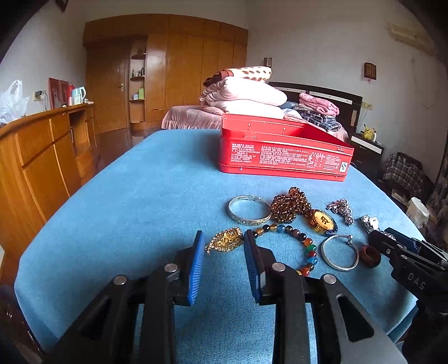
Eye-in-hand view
depth reading for the blue tablecloth located at (134, 196) (cm): 20
pixel (93, 158) depth value (cm): 126
camera-to-open red tin located at (282, 151) distance (cm): 25
depth to pixel (93, 95) (cm): 239
